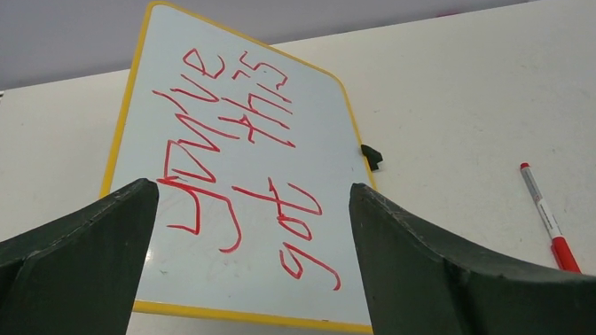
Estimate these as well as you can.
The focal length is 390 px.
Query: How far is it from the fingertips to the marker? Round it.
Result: ~40 centimetres
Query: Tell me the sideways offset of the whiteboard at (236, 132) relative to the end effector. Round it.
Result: Left: 2 centimetres
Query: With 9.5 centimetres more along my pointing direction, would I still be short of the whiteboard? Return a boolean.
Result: True
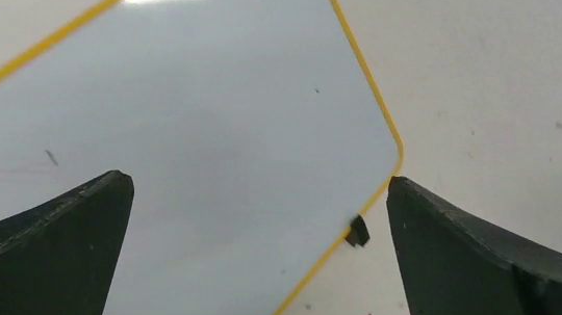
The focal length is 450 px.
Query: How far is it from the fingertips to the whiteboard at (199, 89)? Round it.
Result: ~17 centimetres
